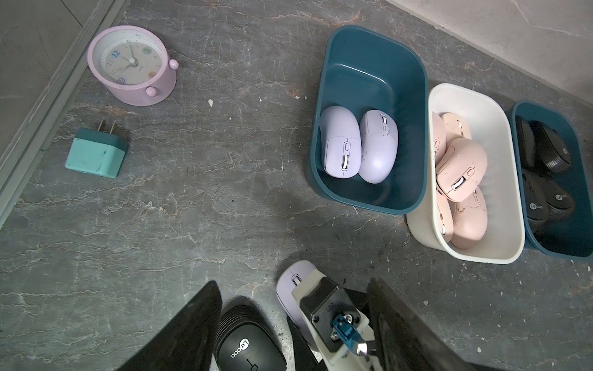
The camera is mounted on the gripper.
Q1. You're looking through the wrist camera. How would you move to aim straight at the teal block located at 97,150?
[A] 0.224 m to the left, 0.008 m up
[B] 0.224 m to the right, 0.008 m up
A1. A

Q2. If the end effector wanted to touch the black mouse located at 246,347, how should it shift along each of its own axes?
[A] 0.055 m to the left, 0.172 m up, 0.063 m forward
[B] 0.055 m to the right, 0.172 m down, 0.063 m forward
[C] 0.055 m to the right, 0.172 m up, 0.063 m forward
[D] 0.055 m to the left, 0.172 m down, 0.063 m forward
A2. D

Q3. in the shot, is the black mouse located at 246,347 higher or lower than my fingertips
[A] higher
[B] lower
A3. B

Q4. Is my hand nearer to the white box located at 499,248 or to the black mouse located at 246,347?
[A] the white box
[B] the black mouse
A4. B

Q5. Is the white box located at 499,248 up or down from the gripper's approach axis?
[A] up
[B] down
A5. B

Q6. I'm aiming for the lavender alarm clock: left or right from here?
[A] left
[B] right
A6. A

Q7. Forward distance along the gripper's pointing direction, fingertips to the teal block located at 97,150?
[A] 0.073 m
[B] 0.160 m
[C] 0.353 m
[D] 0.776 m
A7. B

